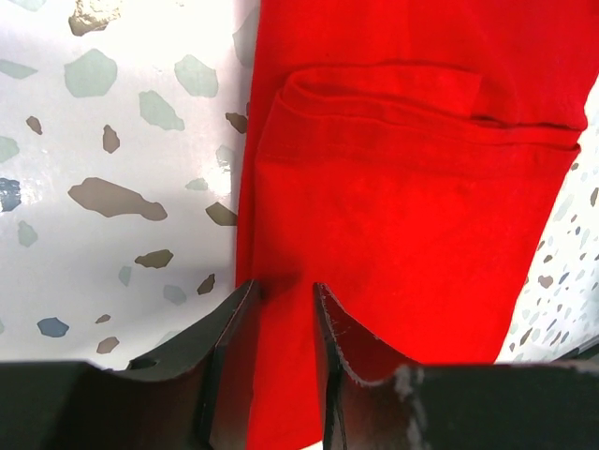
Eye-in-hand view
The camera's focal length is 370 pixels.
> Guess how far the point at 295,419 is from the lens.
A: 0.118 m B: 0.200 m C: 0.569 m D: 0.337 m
B
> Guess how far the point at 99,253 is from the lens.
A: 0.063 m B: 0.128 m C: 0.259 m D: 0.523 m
B
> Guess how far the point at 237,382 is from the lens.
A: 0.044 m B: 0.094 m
B
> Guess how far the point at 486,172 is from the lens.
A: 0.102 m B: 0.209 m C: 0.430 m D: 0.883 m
B
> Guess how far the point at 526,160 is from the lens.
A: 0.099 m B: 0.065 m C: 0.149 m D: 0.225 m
D
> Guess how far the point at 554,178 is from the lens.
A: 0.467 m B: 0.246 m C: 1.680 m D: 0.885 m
B
